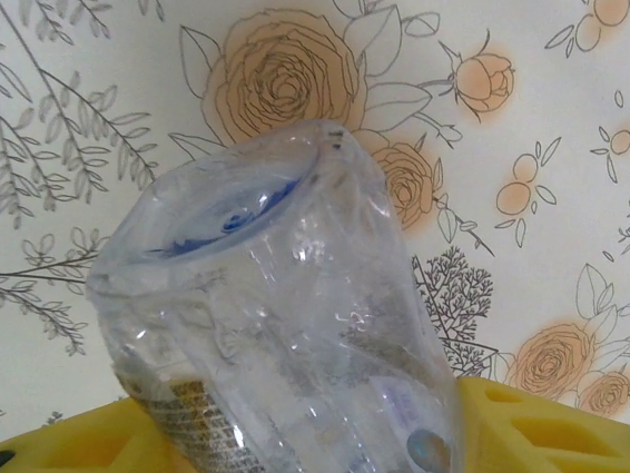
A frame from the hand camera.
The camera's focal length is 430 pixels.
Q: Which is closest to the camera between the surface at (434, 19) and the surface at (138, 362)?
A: The surface at (138, 362)
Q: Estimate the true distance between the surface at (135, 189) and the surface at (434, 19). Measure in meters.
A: Roughly 0.090 metres
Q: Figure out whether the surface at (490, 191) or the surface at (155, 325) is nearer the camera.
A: The surface at (155, 325)
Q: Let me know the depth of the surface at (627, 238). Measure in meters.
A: Roughly 0.158 metres
